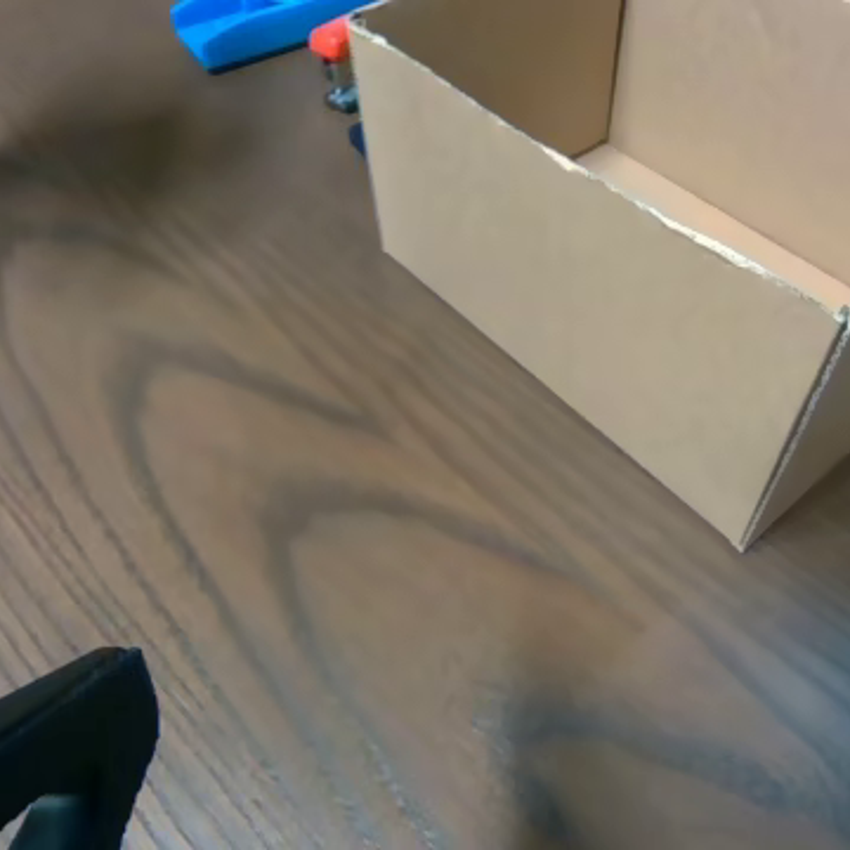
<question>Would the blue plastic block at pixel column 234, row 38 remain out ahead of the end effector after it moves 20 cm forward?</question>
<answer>yes</answer>
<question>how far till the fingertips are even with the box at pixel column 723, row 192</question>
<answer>~0.258 m</answer>
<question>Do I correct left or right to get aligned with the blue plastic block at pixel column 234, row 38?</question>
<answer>left</answer>
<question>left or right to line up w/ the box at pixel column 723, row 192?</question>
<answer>right</answer>
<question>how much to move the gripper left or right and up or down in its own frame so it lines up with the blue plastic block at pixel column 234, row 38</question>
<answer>left: 0.149 m, up: 0.089 m</answer>
